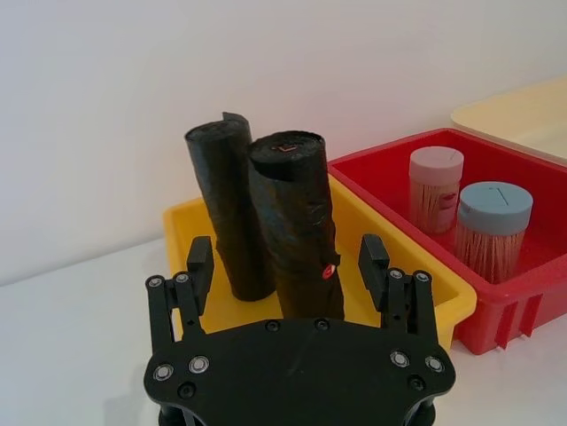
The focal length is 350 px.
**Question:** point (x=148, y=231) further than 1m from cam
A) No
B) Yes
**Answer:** A

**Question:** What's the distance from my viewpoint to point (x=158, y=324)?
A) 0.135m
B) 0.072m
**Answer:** A

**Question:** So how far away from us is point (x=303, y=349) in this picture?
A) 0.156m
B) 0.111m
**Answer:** B

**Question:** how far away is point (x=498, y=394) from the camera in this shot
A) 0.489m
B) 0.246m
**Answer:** B

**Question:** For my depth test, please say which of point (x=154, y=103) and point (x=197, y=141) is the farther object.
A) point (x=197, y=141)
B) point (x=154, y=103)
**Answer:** B

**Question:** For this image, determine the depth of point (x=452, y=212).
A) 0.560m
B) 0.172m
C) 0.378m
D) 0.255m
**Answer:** C

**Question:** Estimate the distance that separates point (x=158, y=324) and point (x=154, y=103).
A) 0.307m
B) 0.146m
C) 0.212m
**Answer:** A

